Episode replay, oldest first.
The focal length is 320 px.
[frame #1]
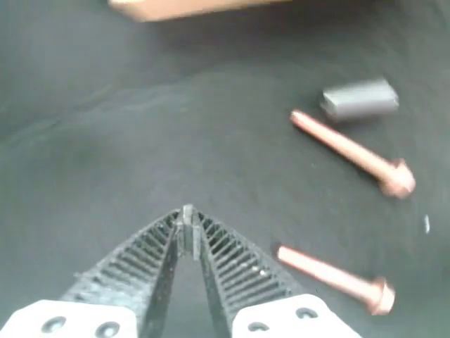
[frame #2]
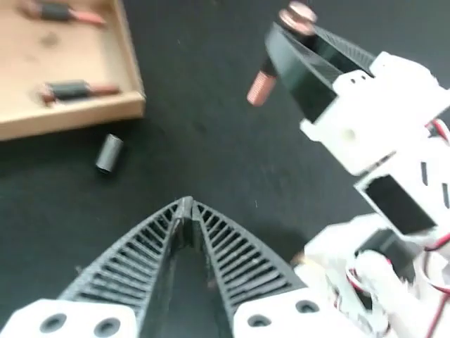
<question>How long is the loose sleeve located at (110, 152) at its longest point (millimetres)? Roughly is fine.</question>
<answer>roughly 39 millimetres</answer>
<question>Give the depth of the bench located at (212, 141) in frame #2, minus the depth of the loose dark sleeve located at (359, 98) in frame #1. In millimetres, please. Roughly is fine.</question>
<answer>163 millimetres</answer>
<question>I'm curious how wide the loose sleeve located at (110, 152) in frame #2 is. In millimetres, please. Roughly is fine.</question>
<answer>roughly 17 millimetres</answer>
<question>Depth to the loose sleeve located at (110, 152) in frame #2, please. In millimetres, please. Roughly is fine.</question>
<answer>roughly 316 millimetres</answer>
